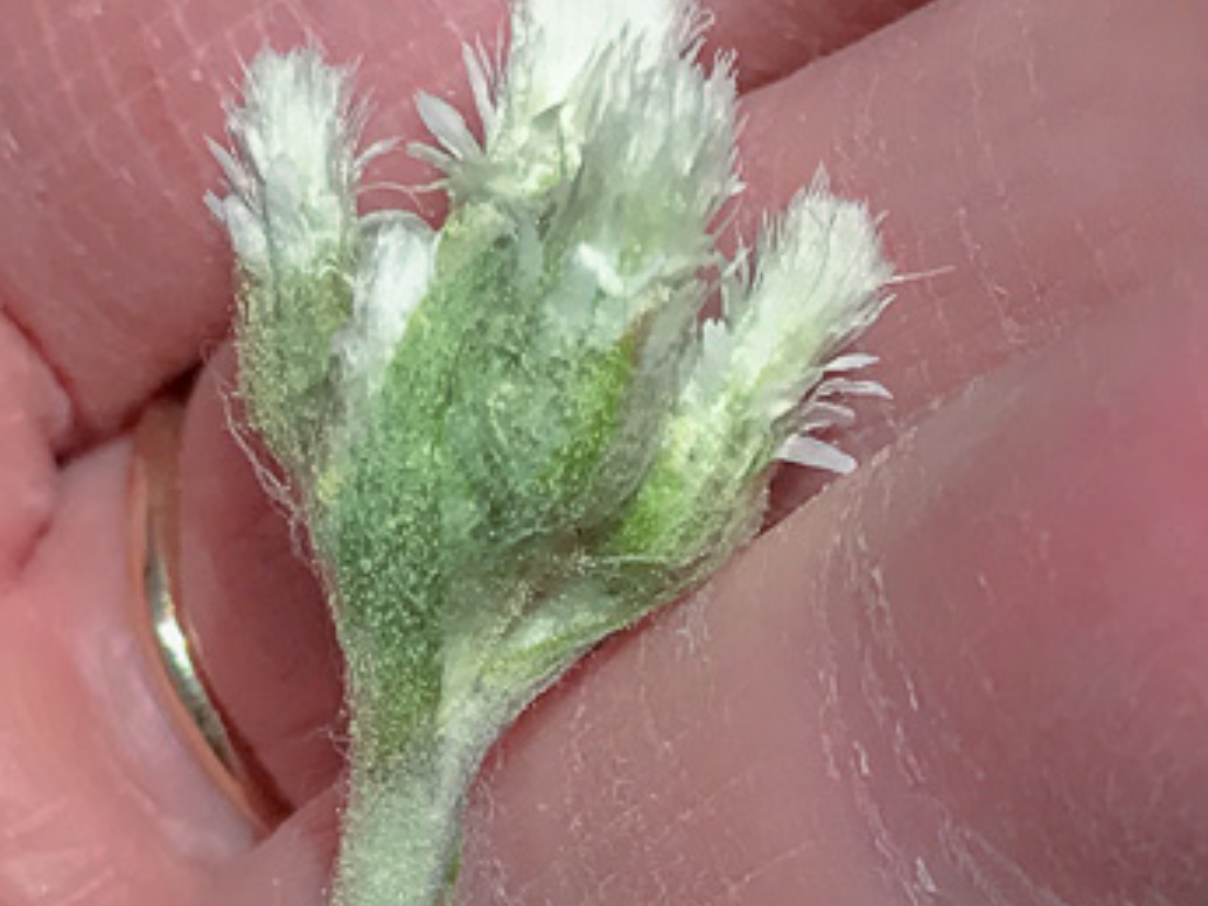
<question>Camera distance of the flower cluster at pixel <537, 327>?</question>
<answer>2.9 in.</answer>
<question>Estimate the true distance between the point at <106, 694> and the white fuzzy flower head at pixel <593, 68>.</question>
<answer>1.3 in.</answer>
<question>What distance is the gold ring from the camera at?</question>
<answer>3.8 in.</answer>
<question>What's the depth to the white fuzzy flower head at pixel <593, 68>?</question>
<answer>3.0 in.</answer>
<question>If you measured straight from the flower cluster at pixel <537, 327> to the gold ring at pixel <176, 624> with a ruler, what would you get?</question>
<answer>1.1 in.</answer>
<question>Estimate the real-world distance between the point at <1048, 813> and the point at <397, 760>.</question>
<answer>0.7 in.</answer>
<question>From where this photo was taken, how far away is the point at <1048, 813>?</question>
<answer>2.8 in.</answer>
<question>does the point at <106, 694> sit further than 7 in away from the lens
Write 1 for yes and 0 for no.</question>
<answer>0</answer>
